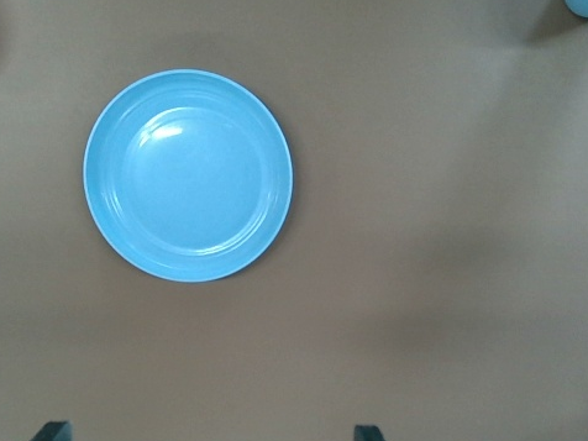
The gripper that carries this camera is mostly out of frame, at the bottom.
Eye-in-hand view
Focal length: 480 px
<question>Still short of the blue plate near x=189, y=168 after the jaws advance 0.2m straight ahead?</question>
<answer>Yes</answer>
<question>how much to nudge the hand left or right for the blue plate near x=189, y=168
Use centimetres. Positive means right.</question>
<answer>-4.4</answer>
